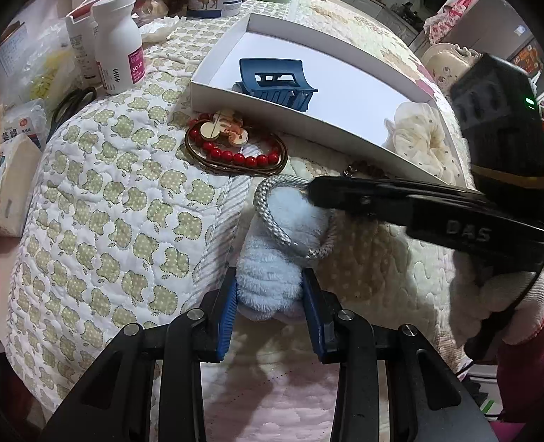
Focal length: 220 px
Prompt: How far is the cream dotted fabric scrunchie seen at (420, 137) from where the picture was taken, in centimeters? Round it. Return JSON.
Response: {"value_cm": 20}

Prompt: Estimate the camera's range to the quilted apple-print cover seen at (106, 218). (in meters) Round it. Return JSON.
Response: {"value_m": 0.12}

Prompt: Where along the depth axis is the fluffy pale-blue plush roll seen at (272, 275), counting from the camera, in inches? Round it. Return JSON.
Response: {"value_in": 4}

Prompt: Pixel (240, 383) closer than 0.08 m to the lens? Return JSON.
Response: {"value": false}

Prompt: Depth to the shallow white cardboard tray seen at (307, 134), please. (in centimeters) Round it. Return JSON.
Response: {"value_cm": 18}

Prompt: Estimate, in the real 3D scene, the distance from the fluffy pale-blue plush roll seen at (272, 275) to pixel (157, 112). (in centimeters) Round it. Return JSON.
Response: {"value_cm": 17}

